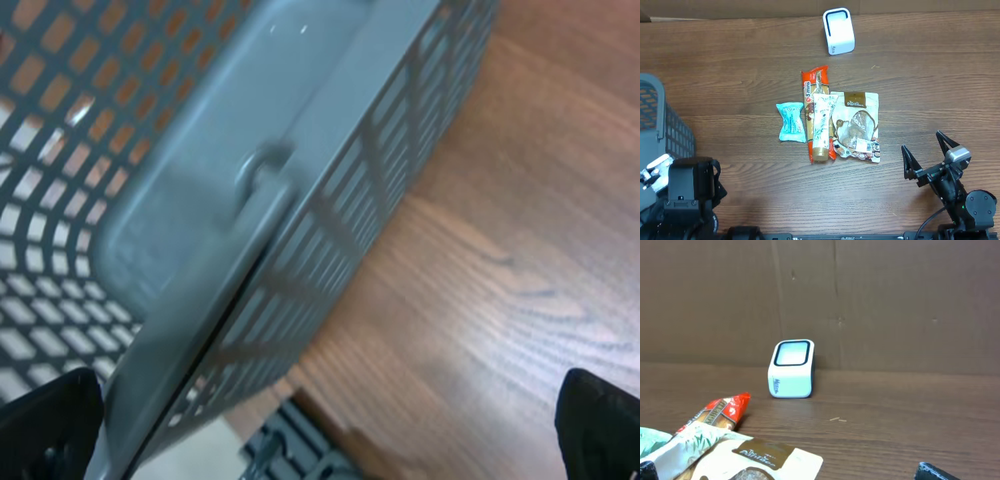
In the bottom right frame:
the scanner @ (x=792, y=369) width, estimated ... 3.6 in
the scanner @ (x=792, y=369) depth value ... 20.7 in
